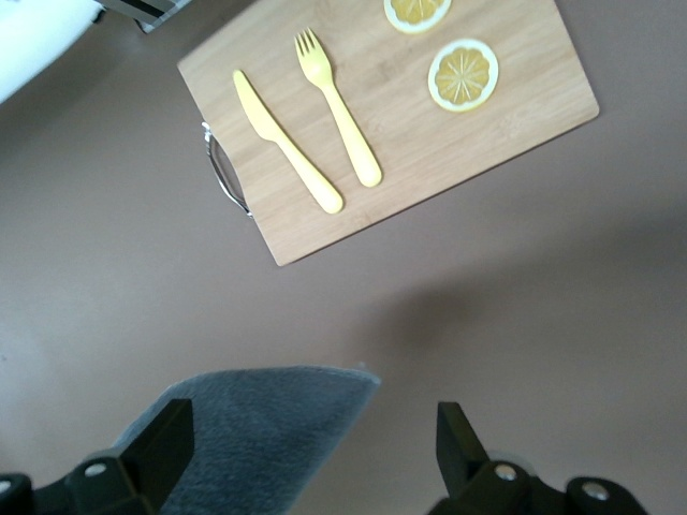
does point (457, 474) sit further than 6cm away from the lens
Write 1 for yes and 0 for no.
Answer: 1
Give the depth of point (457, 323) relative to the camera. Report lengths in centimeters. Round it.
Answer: about 42cm
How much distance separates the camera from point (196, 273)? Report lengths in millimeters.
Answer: about 499mm
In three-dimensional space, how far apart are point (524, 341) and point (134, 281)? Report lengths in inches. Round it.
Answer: about 18in
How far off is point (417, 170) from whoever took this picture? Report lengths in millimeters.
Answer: about 392mm
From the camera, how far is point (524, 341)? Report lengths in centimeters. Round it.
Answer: about 41cm
